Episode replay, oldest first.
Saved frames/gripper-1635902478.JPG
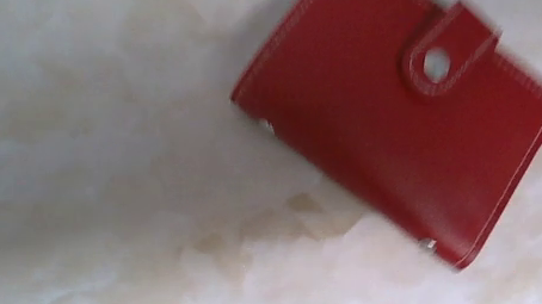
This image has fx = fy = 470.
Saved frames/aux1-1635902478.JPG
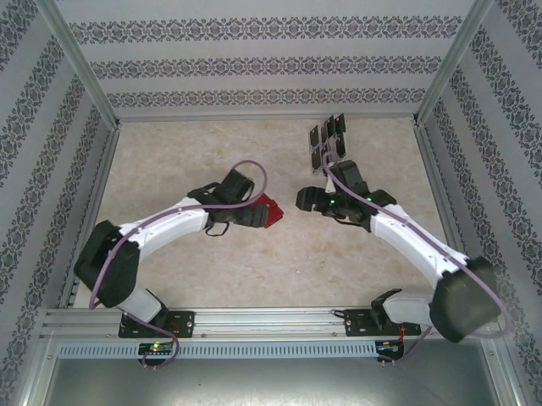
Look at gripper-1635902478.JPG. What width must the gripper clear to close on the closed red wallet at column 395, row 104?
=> about 103 millimetres
